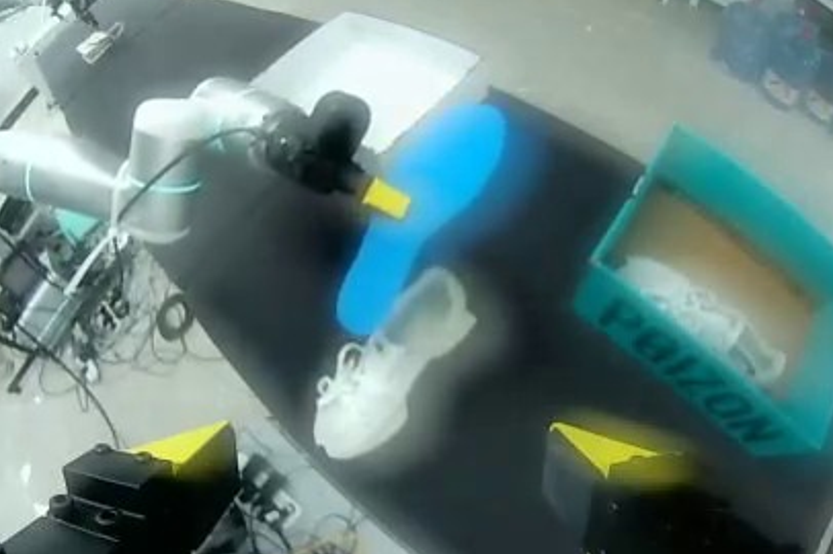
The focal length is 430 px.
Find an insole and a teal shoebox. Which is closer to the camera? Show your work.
Insole: pixel (448, 156), depth: about 39.5 cm
Teal shoebox: pixel (700, 216), depth: about 59.0 cm
Comparison: 39.5 < 59.0
Closer to the camera: insole
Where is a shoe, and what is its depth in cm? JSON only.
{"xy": [362, 411], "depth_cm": 51.8}
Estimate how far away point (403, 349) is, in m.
0.49
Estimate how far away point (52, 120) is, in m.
2.79
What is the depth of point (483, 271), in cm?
64.0
